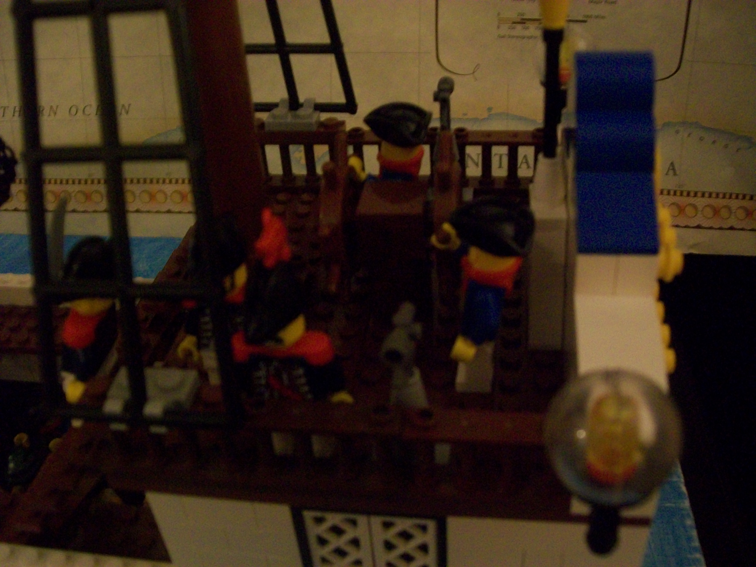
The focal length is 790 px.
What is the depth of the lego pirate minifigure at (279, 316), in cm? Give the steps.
Opposite edges: (266, 207), (338, 403)
Actual span: about 4.1 cm
Span in pixels = sqrt((338 - 266)^2 + (403 - 207)^2) = 209 px
Depth = focal length * actual span / span in pixels = 790 * 4.1 / 209 = 15.5 cm
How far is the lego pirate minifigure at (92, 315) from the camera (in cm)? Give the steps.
Opposite edges: (79, 241), (79, 399)
Actual span: about 3.5 cm
Span in pixels = 399 - 241 = 158 px
Depth = focal length * actual span / span in pixels = 790 * 3.5 / 158 = 17.5 cm
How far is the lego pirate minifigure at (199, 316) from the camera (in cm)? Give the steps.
Opposite edges: (230, 216), (210, 384)
Actual span: about 3.7 cm
Span in pixels = sqrt((230 - 210)^2 + (384 - 216)^2) = 169 px
Depth = focal length * actual span / span in pixels = 790 * 3.7 / 169 = 17.3 cm
